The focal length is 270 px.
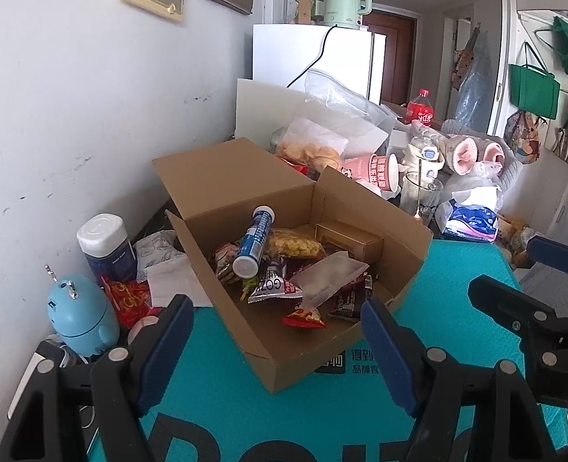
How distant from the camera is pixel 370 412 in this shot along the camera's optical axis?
0.241m

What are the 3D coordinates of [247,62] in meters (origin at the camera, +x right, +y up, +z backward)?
(-0.162, 0.776, -1.078)

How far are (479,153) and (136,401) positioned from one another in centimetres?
76.3

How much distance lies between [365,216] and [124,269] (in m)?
0.370

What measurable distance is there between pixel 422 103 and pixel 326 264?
768 mm

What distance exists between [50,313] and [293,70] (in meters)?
1.032

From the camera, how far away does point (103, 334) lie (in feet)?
0.812

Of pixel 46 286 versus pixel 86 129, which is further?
pixel 86 129

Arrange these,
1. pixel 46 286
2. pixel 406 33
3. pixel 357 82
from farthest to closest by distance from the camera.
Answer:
1. pixel 406 33
2. pixel 357 82
3. pixel 46 286

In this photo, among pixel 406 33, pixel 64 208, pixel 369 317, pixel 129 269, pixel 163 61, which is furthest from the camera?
pixel 406 33

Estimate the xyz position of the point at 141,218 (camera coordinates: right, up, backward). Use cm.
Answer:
(-29.8, 2.5, -51.8)

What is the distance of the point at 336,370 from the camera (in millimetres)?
288

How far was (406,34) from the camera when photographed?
275.1 cm

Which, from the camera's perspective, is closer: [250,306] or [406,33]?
[250,306]

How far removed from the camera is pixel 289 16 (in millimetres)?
1096

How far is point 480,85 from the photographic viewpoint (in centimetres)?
146.0

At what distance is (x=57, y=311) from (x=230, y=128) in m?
0.939

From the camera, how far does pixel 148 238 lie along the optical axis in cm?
42.2

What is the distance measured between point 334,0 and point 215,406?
1.207 m

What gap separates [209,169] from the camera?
47.4 cm

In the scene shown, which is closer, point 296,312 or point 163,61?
point 296,312

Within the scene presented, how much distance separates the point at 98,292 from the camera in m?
0.260

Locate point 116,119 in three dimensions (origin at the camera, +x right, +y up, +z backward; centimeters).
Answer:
(-29.5, 19.7, -38.7)
